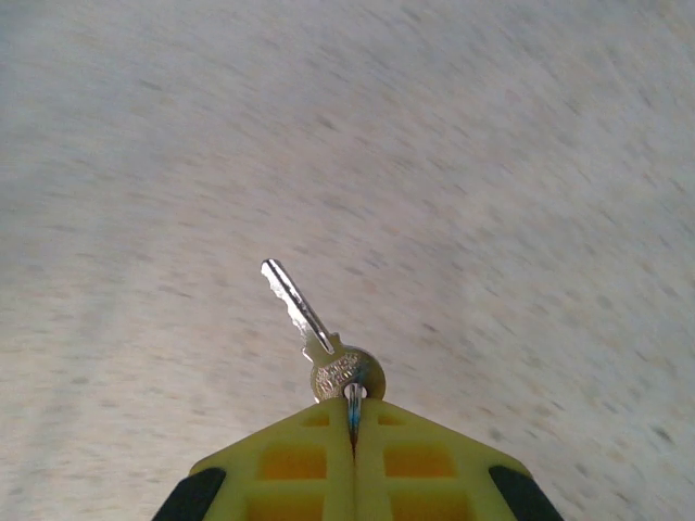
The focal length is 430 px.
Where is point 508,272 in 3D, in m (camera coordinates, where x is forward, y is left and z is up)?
(0.155, -0.058, -0.003)

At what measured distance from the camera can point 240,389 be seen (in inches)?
7.34

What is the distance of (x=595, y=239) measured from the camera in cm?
14.7

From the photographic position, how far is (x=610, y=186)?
14.8 centimetres

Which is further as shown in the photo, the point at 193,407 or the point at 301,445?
the point at 193,407

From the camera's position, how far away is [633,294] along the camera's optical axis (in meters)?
0.141

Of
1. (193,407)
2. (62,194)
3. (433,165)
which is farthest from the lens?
(62,194)

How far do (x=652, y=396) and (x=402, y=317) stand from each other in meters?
0.086

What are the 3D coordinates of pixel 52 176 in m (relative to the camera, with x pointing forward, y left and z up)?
(0.249, 0.175, 0.052)

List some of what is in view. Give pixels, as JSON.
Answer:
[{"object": "key", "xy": [315, 331]}]

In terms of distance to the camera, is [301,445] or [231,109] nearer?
[301,445]

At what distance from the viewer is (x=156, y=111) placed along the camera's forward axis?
227 millimetres

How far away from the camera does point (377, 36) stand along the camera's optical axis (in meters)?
0.187

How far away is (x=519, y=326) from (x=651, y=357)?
0.134ft

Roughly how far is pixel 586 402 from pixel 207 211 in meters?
0.177

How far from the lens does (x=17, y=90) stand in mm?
271

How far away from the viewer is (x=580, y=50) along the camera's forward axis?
0.157m

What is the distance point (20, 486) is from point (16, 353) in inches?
2.78
